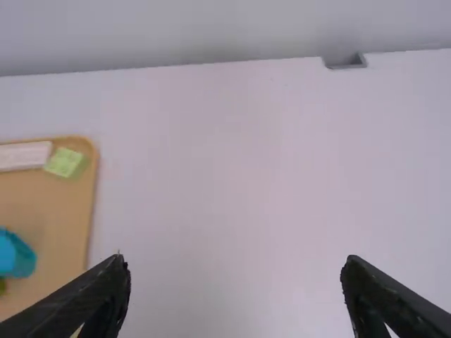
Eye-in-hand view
Check whether the width of the green block seen at (66,163) is under 0.7 inches. Format: JSON
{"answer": false}
Camera distance of the tan tray? [inches] Format: JSON
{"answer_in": 11.7}
